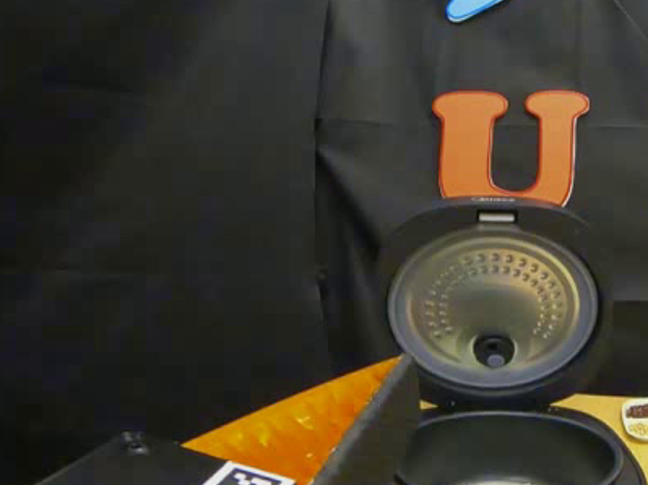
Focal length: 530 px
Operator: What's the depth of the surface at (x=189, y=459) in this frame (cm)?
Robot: Estimated at 10.3cm.
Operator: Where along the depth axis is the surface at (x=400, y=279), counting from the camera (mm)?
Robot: That's 514mm.
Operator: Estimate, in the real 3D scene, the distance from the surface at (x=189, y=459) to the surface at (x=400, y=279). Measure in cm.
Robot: Roughly 42.6cm.
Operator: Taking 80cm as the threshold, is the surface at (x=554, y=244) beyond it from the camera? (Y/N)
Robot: N
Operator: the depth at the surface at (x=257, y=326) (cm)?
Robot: 105.4cm, roughly.
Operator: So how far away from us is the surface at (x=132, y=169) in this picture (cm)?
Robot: The camera is 90.4cm from the surface at (x=132, y=169).
